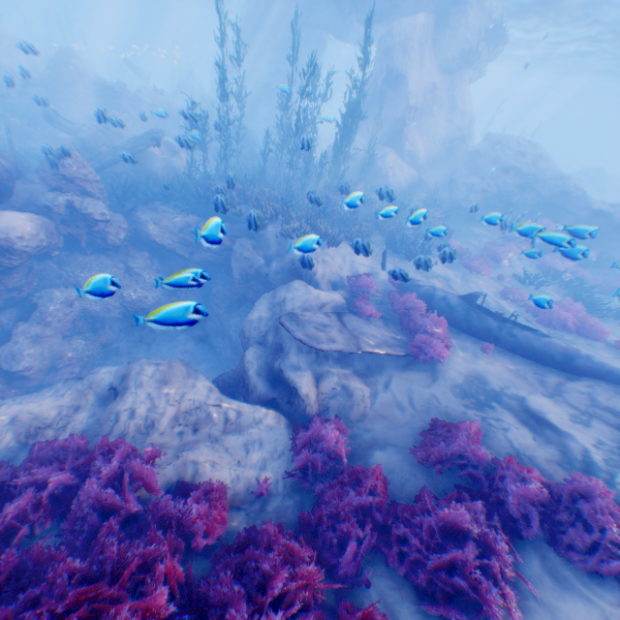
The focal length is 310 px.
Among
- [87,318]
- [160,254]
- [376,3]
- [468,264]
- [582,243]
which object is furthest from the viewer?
[376,3]

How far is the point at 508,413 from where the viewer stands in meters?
6.75

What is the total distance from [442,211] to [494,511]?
61.2 ft

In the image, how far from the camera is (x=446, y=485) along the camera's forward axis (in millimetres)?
5426

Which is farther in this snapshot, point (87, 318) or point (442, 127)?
point (442, 127)

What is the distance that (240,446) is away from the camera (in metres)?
6.34

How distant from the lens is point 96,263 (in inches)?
475

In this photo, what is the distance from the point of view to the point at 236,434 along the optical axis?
6598mm

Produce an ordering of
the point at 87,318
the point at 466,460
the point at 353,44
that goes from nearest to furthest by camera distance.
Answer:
the point at 466,460, the point at 87,318, the point at 353,44

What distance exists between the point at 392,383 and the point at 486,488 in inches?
133

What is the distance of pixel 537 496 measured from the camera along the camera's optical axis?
4.59 metres

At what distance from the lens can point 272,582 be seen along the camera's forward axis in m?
3.47

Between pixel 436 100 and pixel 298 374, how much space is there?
23007 mm

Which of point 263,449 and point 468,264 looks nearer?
point 263,449

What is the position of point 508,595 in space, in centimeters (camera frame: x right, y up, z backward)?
(237, -341, -370)

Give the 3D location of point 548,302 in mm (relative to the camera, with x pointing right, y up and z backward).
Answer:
(4857, 148, -6305)

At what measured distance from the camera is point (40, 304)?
10.2 m

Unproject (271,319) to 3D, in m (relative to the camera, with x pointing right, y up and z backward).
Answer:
(-1.22, -0.29, -9.87)

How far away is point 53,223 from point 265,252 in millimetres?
7269

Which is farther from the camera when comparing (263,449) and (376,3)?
(376,3)

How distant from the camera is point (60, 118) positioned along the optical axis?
17.5 meters

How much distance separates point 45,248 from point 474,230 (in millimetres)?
20152

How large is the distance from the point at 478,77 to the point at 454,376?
26.5 m
